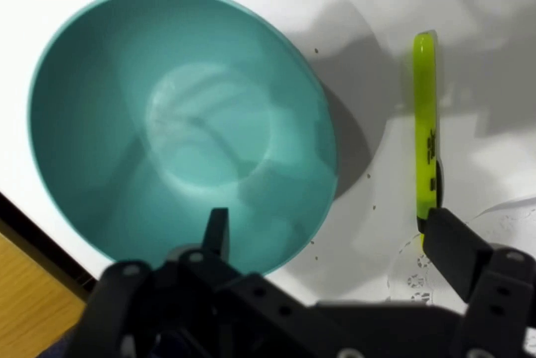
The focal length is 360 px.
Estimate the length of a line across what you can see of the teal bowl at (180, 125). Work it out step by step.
True size ≈ 16.4 cm
Opposite edges: (30, 136), (334, 136)
Apparent size = 334 - 30 = 304 px
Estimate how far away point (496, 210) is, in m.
0.268
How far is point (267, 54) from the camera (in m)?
0.221
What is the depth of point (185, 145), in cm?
26.5
